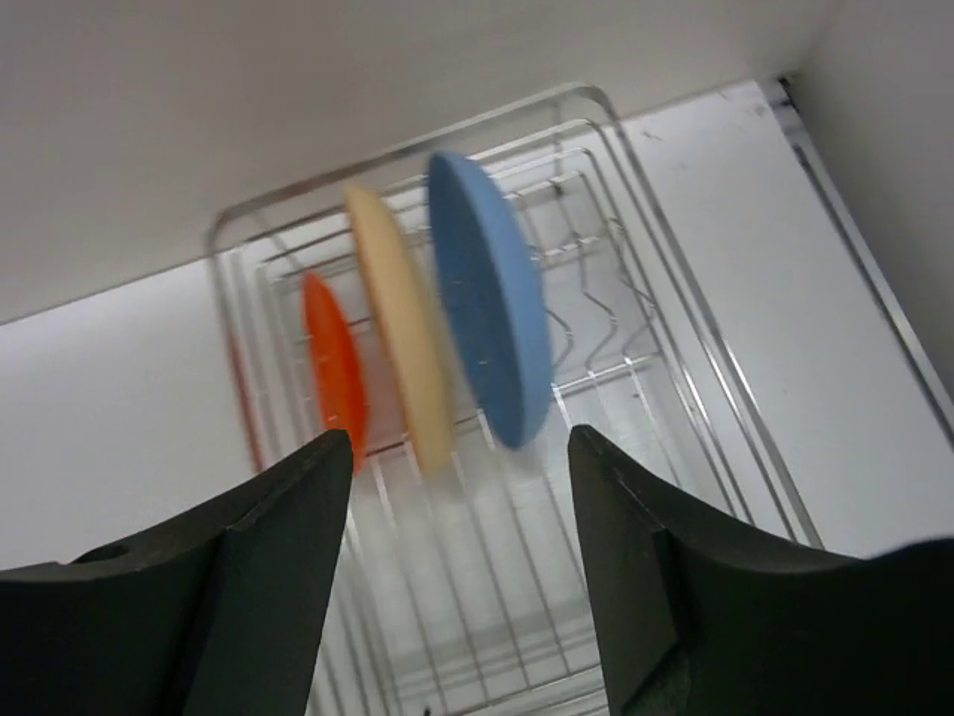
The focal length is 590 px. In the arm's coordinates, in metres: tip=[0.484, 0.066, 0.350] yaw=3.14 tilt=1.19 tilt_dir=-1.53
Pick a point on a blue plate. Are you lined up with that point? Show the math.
Blue plate: pixel (488, 246)
Where the gripper would land if lowered vertically: (522, 515)
Gap right in the picture: about -0.002 m
Gap up in the picture: about 0.120 m
Picture right, in the arm's axes = (cos(yaw), sin(yaw)) = (cos(3.14), sin(3.14)) = (-1.000, 0.002)
Picture up, in the arm's axes = (-sin(yaw), cos(yaw)) = (-0.002, -1.000)
Move = gap right * picture right + gap up * picture up = -0.002 * (-1.000, 0.002) + 0.120 * (-0.002, -1.000) = (0.002, -0.120) m
New position = tip + move = (0.484, 0.066) + (0.002, -0.120) = (0.486, -0.054) m
Length of the move = sqrt(0.002^2 + (-0.120)^2) = 0.120 m
Lined up (within 0.02 m)? 0.120 >= 0.02, so no
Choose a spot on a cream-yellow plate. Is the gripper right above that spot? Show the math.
Cream-yellow plate: pixel (403, 299)
Where the gripper would land if lowered vertically: (522, 515)
Gap right in the picture: about -0.044 m
Gap up in the picture: about 0.091 m
Picture right, in the arm's axes = (cos(yaw), sin(yaw)) = (cos(3.14), sin(3.14)) = (-1.000, 0.002)
Picture up, in the arm's axes = (-sin(yaw), cos(yaw)) = (-0.002, -1.000)
Move = gap right * picture right + gap up * picture up = -0.044 * (-1.000, 0.002) + 0.091 * (-0.002, -1.000) = (0.044, -0.091) m
New position = tip + move = (0.484, 0.066) + (0.044, -0.091) = (0.528, -0.025) m
Length of the move = sqrt(0.044^2 + (-0.091)^2) = 0.101 m
Lined up (within 0.02 m)? 0.101 >= 0.02, so no
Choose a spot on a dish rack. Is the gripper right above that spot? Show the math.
Dish rack: pixel (458, 610)
Where the gripper would land if lowered vertically: (522, 515)
Gap right in the picture: about -0.049 m
Gap up in the picture: about -0.068 m
Picture right, in the arm's axes = (cos(yaw), sin(yaw)) = (cos(3.14), sin(3.14)) = (-1.000, 0.002)
Picture up, in the arm's axes = (-sin(yaw), cos(yaw)) = (-0.002, -1.000)
Move = gap right * picture right + gap up * picture up = -0.049 * (-1.000, 0.002) + (-0.068) * (-0.002, -1.000) = (0.049, 0.068) m
New position = tip + move = (0.484, 0.066) + (0.049, 0.068) = (0.533, 0.134) m
Length of the move = sqrt(0.049^2 + 0.068^2) = 0.084 m
Lined up (within 0.02 m)? 0.084 >= 0.02, so no
